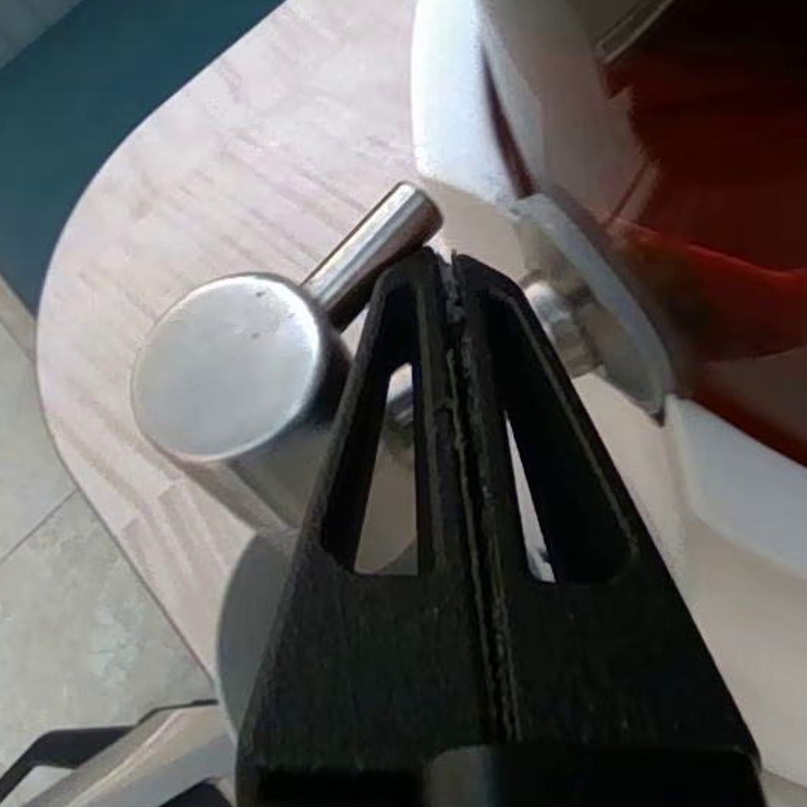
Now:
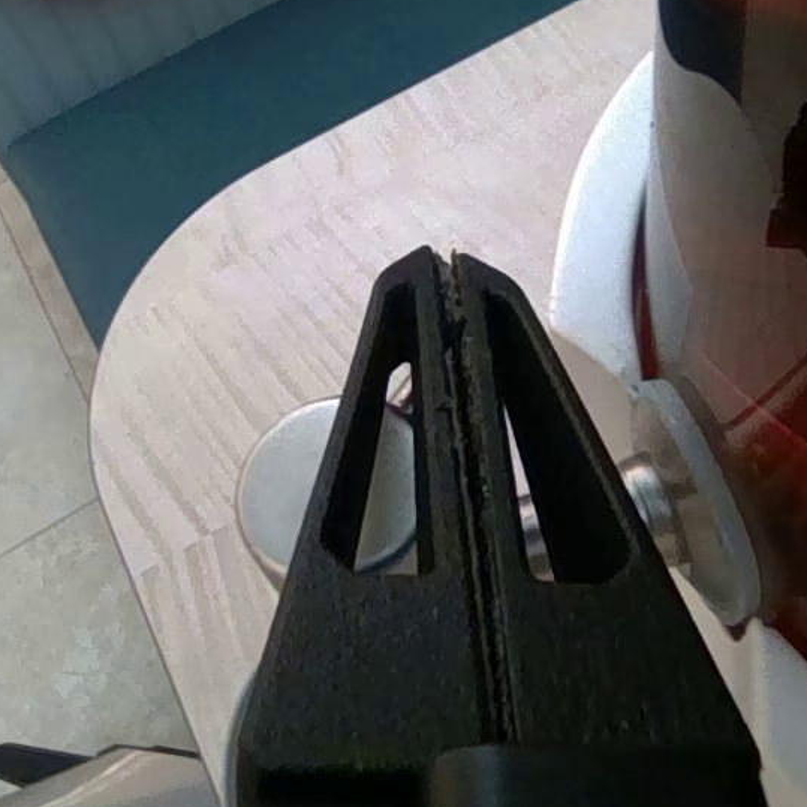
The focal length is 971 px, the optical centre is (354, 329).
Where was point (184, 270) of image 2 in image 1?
[102, 229]
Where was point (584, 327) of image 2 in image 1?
[454, 164]
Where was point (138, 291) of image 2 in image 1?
[61, 260]
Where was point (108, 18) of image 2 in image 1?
out of view
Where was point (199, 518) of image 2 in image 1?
[168, 467]
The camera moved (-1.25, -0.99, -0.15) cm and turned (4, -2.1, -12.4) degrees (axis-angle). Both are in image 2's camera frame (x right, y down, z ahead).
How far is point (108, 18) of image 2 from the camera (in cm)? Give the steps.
Same point in image 1: out of view, so can't triangulate
Estimated depth: about 110.0 cm
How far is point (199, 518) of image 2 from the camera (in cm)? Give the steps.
Same point in image 1: (168, 467)
Lens distortion: small
Corrected for the turn = (168, 467) rotated by (-4, 2.1, 12.4) degrees = (170, 495)
Parallax in x = 170 - 199 = -29 px
Pixels from centre = 170 - 354 = -184 px
Depth = (focal length * move right - pixels from centre * move ahead) / parallax = (971 * (-1.25) - (-184) * (-0.15)) / (-29) = (-1213.75 - 27.6) / (-29) = -1241.35 / (-29) = 42.8 cm
